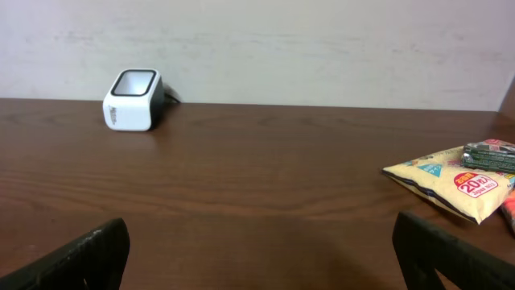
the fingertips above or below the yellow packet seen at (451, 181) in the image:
below
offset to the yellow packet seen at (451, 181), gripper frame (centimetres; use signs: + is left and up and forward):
-24, -10, 20
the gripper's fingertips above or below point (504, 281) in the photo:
above
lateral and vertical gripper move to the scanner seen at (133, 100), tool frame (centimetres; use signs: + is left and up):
22, -5
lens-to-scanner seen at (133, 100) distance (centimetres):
46
